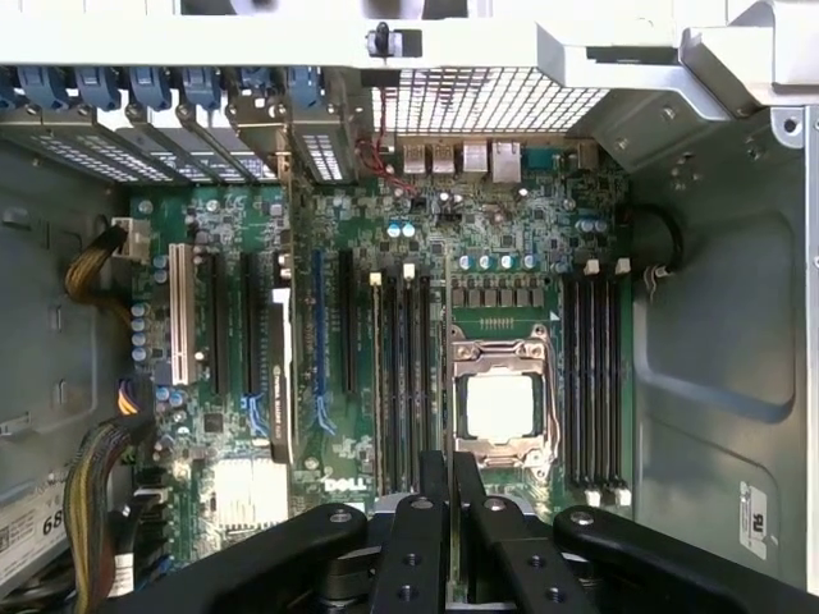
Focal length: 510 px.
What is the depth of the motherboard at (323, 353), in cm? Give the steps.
Physical size ≈ 31.5 cm
Edge pixels: (135, 376), (630, 318)
Size in pixels = √((630 − 135)² + (376 − 318)²) = 498 px
Distance = focal length × physical size / size in pixels = 510 × 31.5 / 498 = 32.3 cm
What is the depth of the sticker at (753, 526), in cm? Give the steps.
Physical size ≈ 3.0 cm
Edge pixels: (753, 486), (753, 551)
Size in pixels = 551 − 486 = 65 px
Distance = focal length × physical size / size in pixels = 510 × 3.0 / 65 = 23.5 cm
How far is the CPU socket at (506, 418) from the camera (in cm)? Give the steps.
Physical size ≈ 8.2 cm
Edge pixels: (503, 340), (508, 467)
Size in pixels = √((508 − 503)² + (467 − 340)²) = 127 px
Distance = focal length × physical size / size in pixels = 510 × 8.2 / 127 = 32.9 cm
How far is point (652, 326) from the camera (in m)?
0.317
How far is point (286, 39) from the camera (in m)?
0.170
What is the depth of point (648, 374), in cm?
32.2
